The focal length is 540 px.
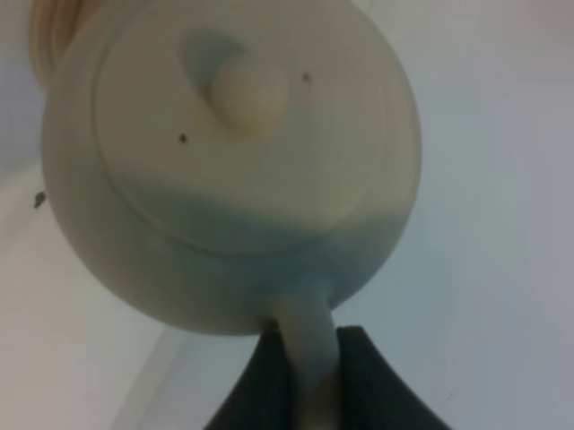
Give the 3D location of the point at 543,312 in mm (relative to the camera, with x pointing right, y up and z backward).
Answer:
(202, -77, -438)

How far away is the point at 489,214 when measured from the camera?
0.408 metres

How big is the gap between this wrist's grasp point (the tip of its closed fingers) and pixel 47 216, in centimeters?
18.0

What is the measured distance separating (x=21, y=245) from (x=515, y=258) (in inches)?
13.41

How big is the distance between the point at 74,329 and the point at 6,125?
17.1 centimetres

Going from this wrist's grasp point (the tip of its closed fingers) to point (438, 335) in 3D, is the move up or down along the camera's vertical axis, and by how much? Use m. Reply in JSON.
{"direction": "down", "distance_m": 0.064}

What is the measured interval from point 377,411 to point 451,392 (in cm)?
40.1

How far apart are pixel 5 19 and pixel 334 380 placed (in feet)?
0.520

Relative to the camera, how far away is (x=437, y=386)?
445 millimetres

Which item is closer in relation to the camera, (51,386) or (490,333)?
(51,386)

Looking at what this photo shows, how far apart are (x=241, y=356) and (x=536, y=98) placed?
30.6 cm

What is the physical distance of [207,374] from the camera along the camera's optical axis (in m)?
0.476

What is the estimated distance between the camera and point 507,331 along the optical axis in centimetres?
43.8

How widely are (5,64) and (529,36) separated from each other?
328 mm

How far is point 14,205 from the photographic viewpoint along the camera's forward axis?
0.233 metres

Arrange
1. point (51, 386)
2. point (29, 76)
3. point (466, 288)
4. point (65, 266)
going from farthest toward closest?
point (466, 288), point (51, 386), point (65, 266), point (29, 76)

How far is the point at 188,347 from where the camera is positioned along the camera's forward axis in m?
0.478

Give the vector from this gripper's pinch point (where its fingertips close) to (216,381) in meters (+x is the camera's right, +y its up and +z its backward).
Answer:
(-0.065, -0.113, -0.355)

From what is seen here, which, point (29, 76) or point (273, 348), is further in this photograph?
point (29, 76)

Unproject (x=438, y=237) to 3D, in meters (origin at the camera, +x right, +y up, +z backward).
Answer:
(0.111, -0.016, -0.409)

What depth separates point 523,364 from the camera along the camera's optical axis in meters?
0.449

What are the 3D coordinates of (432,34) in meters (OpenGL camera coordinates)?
(0.097, 0.123, -0.372)

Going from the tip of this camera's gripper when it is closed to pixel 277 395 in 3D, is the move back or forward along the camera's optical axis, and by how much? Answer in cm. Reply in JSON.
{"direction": "back", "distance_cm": 3.1}

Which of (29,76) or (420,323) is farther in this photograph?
(420,323)

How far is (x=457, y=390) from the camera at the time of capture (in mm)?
448

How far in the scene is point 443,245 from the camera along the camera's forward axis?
0.411 meters

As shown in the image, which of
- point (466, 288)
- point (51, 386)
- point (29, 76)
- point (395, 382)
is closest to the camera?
point (395, 382)
